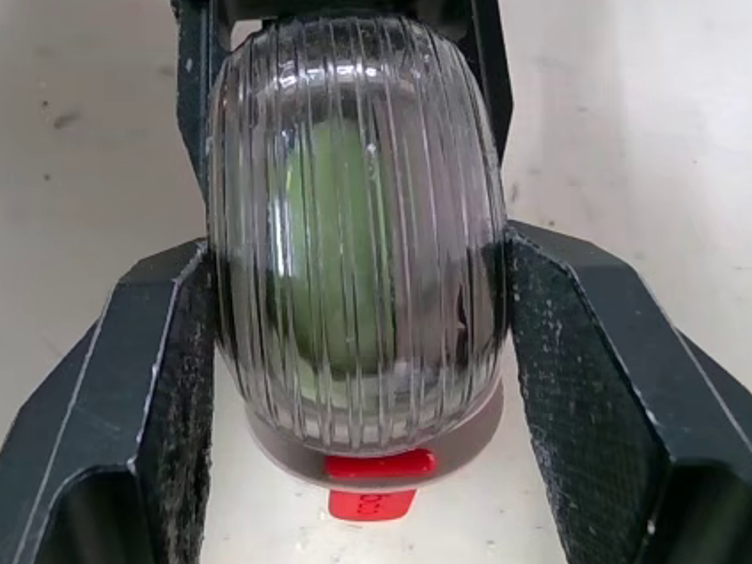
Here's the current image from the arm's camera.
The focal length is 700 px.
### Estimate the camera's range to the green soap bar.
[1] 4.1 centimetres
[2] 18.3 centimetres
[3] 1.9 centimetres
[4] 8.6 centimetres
4

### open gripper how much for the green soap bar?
1.3 centimetres.

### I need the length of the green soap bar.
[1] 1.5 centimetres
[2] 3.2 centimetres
2

